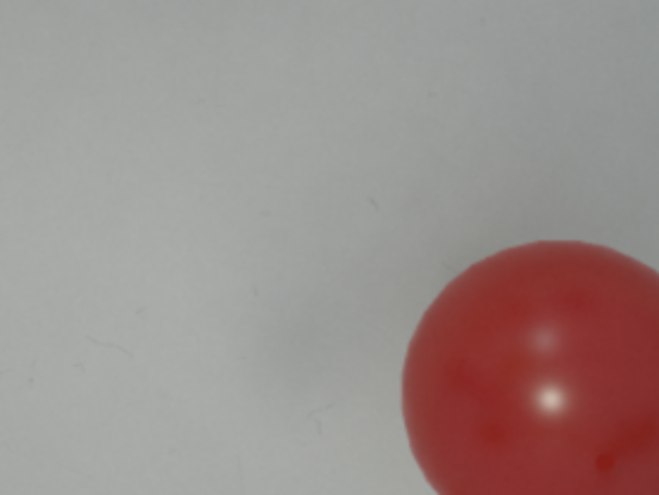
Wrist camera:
Operator: Tell me how far into the scene the ball at pixel x=565, y=398 sits, measured from the camera.
A) 28.3 centimeters B) 14.4 centimeters
Robot: B)
Operator: What's the camera depth reading for the spot at x=486, y=462?
A) 30.0 centimeters B) 15.1 centimeters C) 21.2 centimeters D) 10.7 centimeters
Robot: B)
Operator: Please verify whether the lens is less than 9 centimeters from the spot at x=236, y=301.
A) No B) Yes
Robot: A)
Operator: Camera distance of the spot at x=253, y=155?
A) 12.2 centimeters B) 33.3 centimeters C) 7.4 centimeters D) 20.2 centimeters
Robot: D)
Operator: Compute the depth of the spot at x=160, y=412 in camera coordinates.
A) 21.3 centimeters B) 13.9 centimeters
Robot: A)
Operator: How far does the camera sit from the spot at x=586, y=217?
A) 44.3 centimeters B) 9.3 centimeters C) 20.3 centimeters D) 96.5 centimeters
Robot: C)
